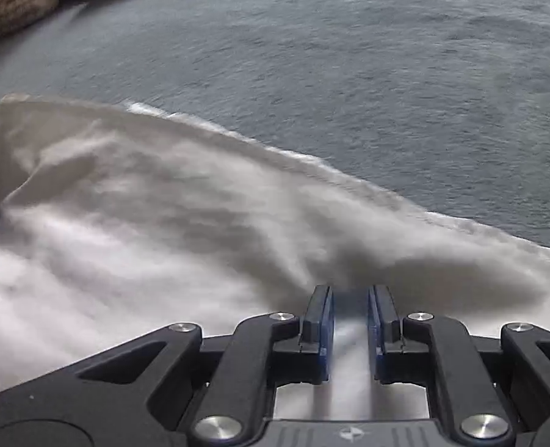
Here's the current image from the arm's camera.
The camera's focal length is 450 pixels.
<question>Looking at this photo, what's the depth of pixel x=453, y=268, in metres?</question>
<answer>About 0.140 metres.</answer>
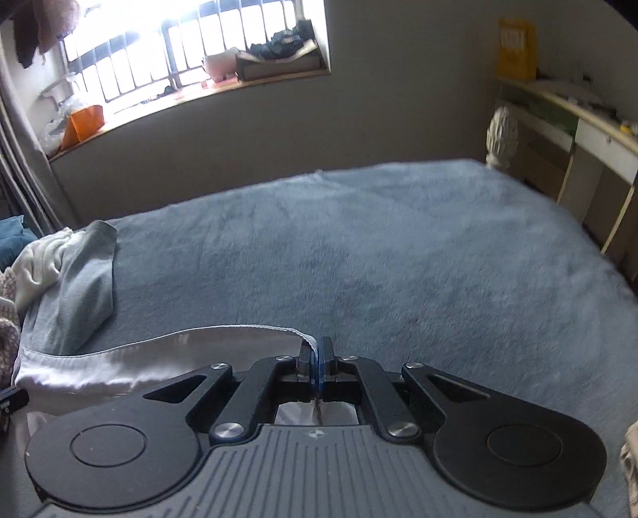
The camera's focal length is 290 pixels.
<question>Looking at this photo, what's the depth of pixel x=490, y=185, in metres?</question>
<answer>About 0.505 metres.</answer>
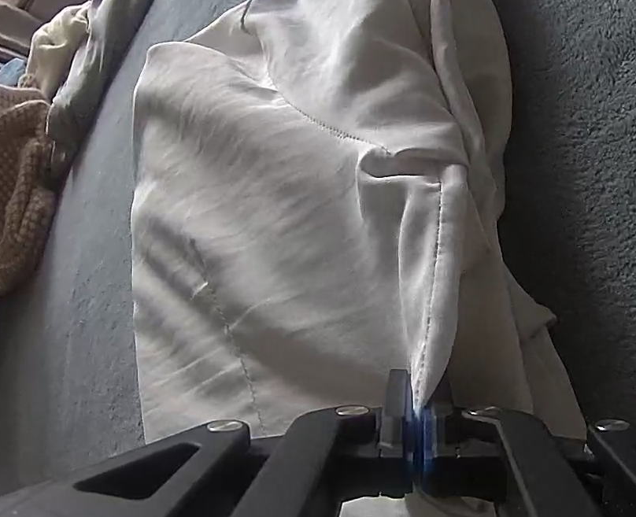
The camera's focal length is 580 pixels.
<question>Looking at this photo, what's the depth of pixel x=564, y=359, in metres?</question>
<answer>About 0.152 metres.</answer>
